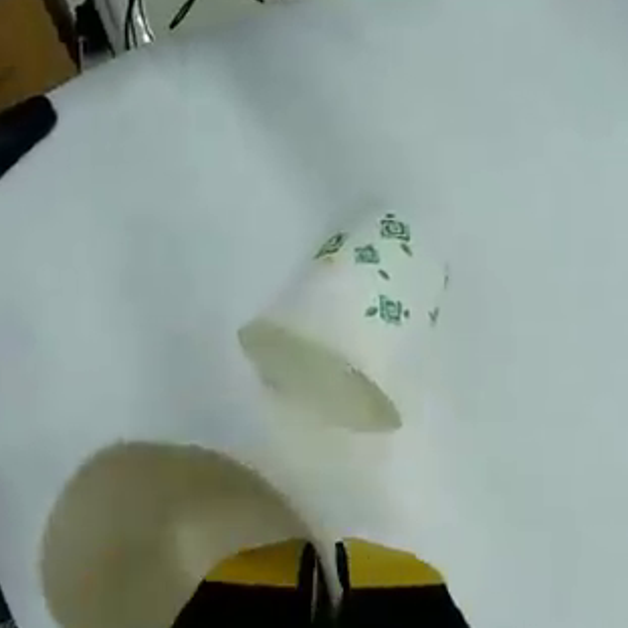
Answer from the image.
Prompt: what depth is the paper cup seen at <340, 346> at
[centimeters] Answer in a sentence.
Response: The paper cup seen at <340, 346> sits 13.7 centimeters from the camera.

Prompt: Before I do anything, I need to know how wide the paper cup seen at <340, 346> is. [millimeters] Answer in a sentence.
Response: A grasp on the paper cup seen at <340, 346> requires a jaw opening of about 57 millimeters.

